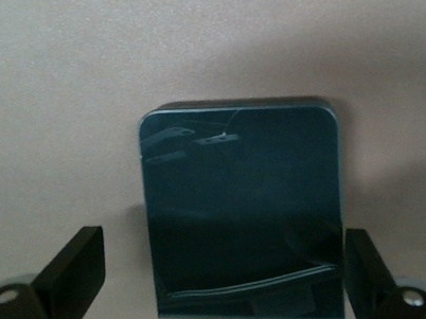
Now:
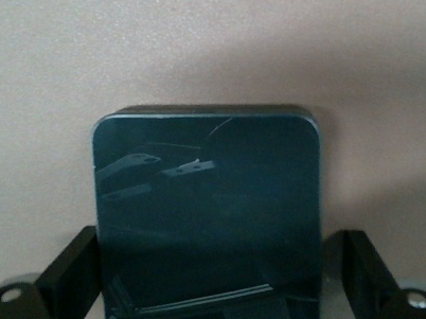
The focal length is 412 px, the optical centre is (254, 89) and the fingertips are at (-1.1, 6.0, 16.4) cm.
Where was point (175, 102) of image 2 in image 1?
[208, 97]
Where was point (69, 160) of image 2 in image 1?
[117, 152]
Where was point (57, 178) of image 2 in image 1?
[107, 168]
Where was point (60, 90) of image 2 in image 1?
[107, 91]
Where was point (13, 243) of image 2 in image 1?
[71, 225]
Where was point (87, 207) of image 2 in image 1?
[135, 192]
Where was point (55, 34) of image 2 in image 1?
[101, 42]
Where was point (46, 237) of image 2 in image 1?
[99, 220]
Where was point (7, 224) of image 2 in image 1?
[66, 209]
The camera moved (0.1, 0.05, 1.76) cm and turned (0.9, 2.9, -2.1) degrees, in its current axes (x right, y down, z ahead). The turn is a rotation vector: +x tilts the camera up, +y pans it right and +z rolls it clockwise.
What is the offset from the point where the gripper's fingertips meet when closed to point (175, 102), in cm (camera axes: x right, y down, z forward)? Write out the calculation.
Match in image 1: (208, 97)
Lens distortion: small
Corrected for the turn = (208, 97) rotated by (-0.9, -2.9, 2.1) degrees = (186, 101)
Shift in x = 186 - 175 = 11 px
Pixels from centre = 186 - 254 = -68 px
Depth = (focal length · move right - pixels from centre · move ahead) / shift = (412 · 0.1 - (-68) · 1.76) / 11 = (41.2 - (-119.68)) / 11 = 160.88 / 11 = 14.6 cm
Right of the camera = (x - centre x) · depth / focal length = (175 - 254) · 14.6 / 412 = -2.8 cm
Down from the camera = (y - centre y) · depth / focal length = (102 - 89) · 14.6 / 412 = 0.5 cm
Offset = (right, down, depth) - fingertips = (-2.8, 0.5, 14.6) - (-1.1, 6.0, 16.4) = (-1.7, -5.5, -1.8) cm
Would the fingertips close on that exact spot? no
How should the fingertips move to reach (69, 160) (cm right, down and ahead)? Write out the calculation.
Match in image 1: (117, 152)
Lens distortion: small
Corrected for the turn = (117, 152) rotated by (-0.9, -2.9, 2.1) degrees = (91, 154)
Shift in x = 91 - 69 = 22 px
Pixels from centre = 91 - 254 = -163 px
Depth = (focal length · move right - pixels from centre · move ahead) / shift = (412 · 0.1 - (-163) · 1.76) / 22 = (41.2 - (-286.88)) / 22 = 328.08 / 22 = 14.9 cm
Right of the camera = (x - centre x) · depth / focal length = (69 - 254) · 14.9 / 412 = -6.7 cm
Down from the camera = (y - centre y) · depth / focal length = (160 - 89) · 14.9 / 412 = 2.6 cm
Offset = (right, down, depth) - fingertips = (-6.7, 2.6, 14.9) - (-1.1, 6.0, 16.4) = (-5.6, -3.4, -1.5) cm
Would the fingertips close on that exact spot? no
